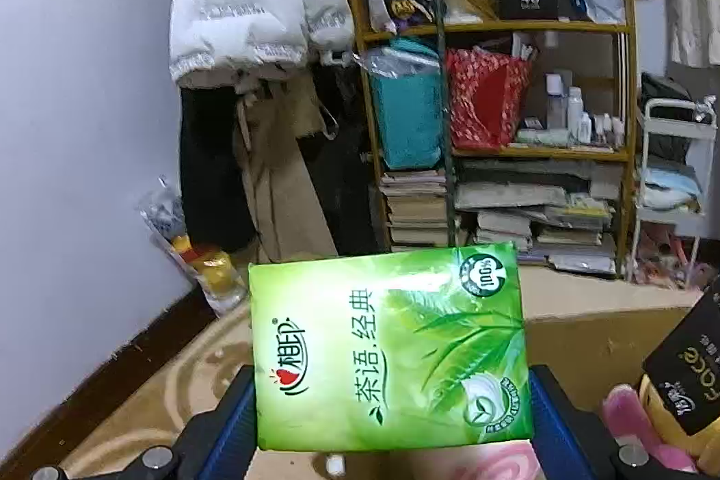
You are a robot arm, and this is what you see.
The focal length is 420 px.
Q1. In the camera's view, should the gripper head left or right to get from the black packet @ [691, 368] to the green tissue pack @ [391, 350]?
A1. Left

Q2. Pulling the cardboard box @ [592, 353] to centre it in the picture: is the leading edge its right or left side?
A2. Left

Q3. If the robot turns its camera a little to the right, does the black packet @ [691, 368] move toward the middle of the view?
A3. Yes

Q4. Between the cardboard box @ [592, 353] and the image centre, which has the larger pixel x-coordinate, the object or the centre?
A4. The object

